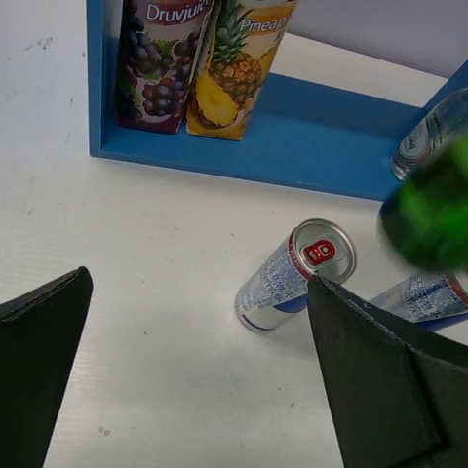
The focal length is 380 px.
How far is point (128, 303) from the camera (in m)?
0.353
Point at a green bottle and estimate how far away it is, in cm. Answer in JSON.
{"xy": [455, 214], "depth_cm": 20.2}
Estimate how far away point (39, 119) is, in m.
0.427
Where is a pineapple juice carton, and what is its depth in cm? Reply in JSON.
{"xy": [246, 33], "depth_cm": 34.1}
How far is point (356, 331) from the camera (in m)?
0.100
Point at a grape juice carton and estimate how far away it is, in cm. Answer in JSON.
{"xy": [161, 36], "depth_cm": 33.0}
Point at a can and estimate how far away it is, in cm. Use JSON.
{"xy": [317, 248], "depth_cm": 27.3}
